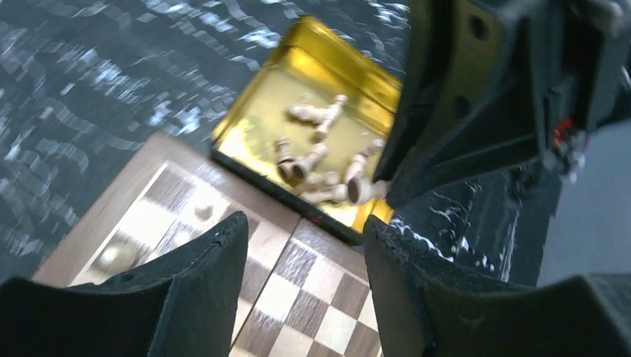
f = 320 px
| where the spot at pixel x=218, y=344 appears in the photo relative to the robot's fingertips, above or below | Below. |
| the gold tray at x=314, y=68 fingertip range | 25.5 centimetres. |
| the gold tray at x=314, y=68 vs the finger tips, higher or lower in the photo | Higher. |
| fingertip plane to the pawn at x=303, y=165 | 11.6 centimetres. |
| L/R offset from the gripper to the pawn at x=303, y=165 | Left by 0.4 centimetres. |
